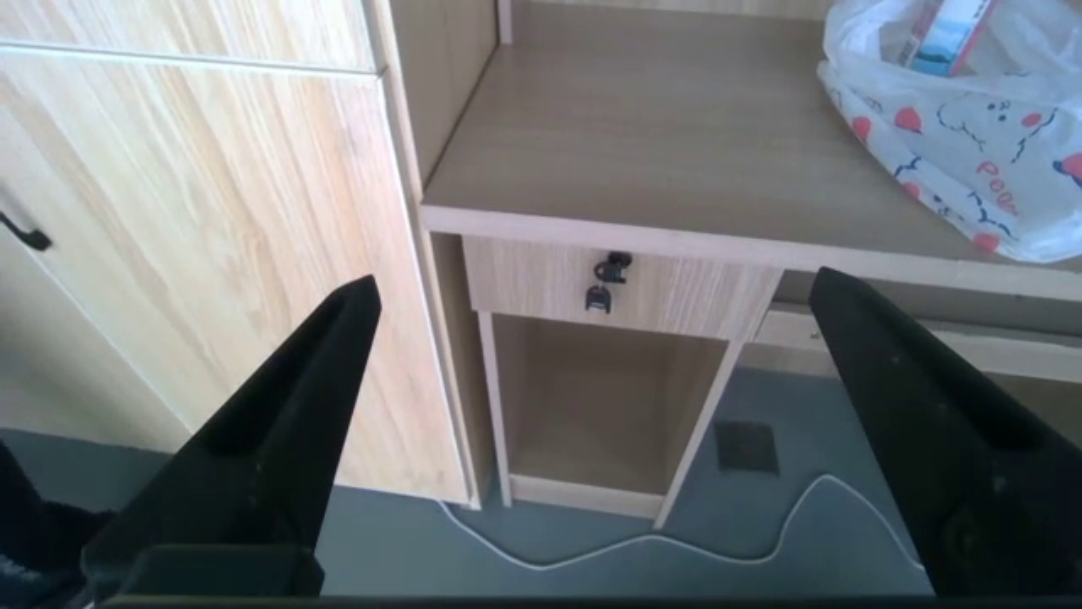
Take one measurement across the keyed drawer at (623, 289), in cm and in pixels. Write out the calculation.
Actual size ≈ 27.6 cm
Edge pixels: (468, 273), (768, 305)
Apparent size = √((768 − 468)² + (305 − 273)²) = 302 px
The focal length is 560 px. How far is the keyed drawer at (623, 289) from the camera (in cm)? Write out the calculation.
Distance = focal length × actual size / apparent size = 560 × 27.6 / 302 = 51.2 cm
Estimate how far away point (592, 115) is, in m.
0.54
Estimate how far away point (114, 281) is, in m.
0.58
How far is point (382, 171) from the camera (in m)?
0.43
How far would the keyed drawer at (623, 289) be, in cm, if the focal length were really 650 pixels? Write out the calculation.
Distance = focal length × actual size / apparent size = 650 × 27.6 / 302 = 59.4 cm
